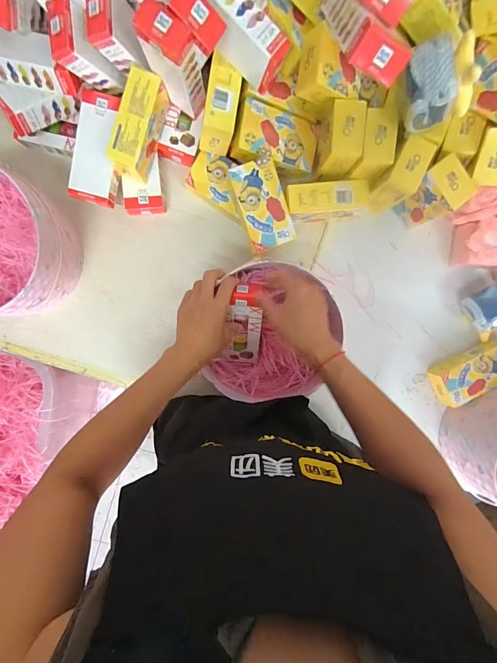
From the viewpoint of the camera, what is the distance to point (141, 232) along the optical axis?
63.0 cm

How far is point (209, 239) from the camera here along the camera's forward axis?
2.091ft

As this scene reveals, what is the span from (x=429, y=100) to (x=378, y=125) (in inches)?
2.92

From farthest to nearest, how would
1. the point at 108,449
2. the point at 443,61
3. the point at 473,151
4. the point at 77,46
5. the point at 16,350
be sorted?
the point at 16,350 → the point at 473,151 → the point at 77,46 → the point at 443,61 → the point at 108,449

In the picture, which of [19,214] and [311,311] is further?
[19,214]

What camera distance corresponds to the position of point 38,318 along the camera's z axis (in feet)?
2.01

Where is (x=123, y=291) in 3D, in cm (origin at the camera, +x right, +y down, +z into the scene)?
(-23.9, -7.4, 64.8)

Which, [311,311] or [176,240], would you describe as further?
[176,240]

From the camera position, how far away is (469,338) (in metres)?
0.67

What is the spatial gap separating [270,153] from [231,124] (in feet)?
0.25

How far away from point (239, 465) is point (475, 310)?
0.56 metres

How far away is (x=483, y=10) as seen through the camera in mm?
434

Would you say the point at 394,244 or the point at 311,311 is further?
the point at 394,244

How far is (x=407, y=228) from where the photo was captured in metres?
0.65

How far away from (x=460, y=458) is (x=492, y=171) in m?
0.48

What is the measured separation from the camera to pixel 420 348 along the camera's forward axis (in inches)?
26.52

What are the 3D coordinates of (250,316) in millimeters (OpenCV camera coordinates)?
(3, -22, 527)

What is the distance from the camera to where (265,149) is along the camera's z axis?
0.56 metres

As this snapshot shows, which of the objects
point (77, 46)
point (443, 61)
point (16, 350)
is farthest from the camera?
point (16, 350)

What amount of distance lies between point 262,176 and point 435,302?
412 millimetres

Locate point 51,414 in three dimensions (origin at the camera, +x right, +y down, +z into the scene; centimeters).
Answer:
(-42.3, 17.9, 70.6)

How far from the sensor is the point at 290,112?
569 millimetres

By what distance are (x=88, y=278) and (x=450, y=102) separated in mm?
602
